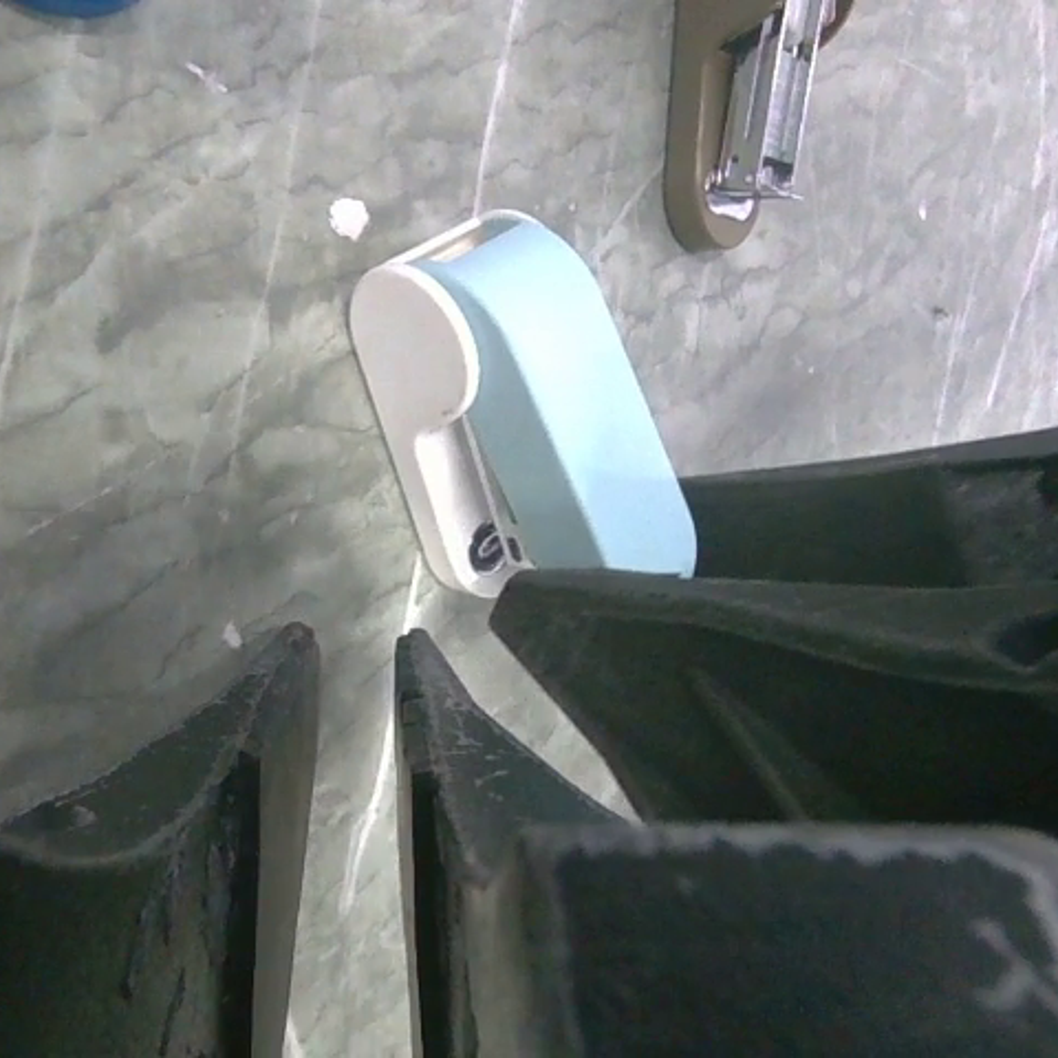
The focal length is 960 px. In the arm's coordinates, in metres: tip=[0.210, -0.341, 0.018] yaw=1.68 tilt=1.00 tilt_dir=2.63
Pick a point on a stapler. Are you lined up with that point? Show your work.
Stapler: at (534, 468)
Going straight down, the gripper lands at: (306, 632)
Offset right in the image ≈ 0.018 m
Offset up in the image ≈ 0.029 m
Image right, in the arm's axes = (cos(yaw), sin(yaw)) = (cos(1.68), sin(1.68)) = (-0.109, 0.994)
Image up, in the arm's axes = (-sin(yaw), cos(yaw)) = (-0.994, -0.109)
Move = offset right * image right + offset up * image up = 0.018 * (-0.109, 0.994) + 0.029 * (-0.994, -0.109) = (-0.031, 0.015) m
New position = tip + move = (0.210, -0.341) + (-0.031, 0.015) = (0.179, -0.326) m
Length of the move = sqrt((-0.031)^2 + 0.015^2) = 0.034 m
Lined up (within 0.02 m)? 0.034 >= 0.02, so no
